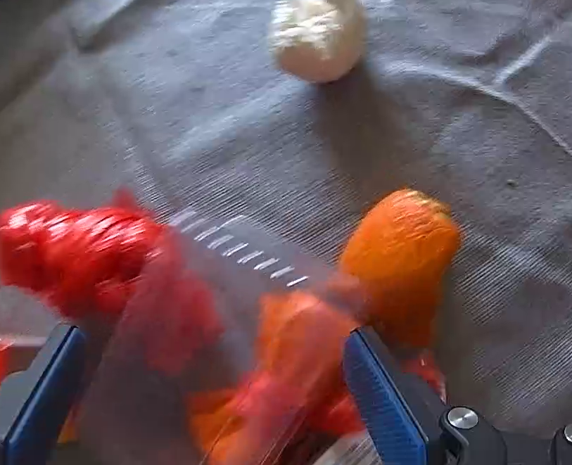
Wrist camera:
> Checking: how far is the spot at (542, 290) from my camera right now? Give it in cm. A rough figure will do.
~15 cm
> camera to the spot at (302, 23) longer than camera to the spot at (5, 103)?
no
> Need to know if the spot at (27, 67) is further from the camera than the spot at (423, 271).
yes
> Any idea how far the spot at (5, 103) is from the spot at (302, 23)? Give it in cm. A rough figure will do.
~20 cm
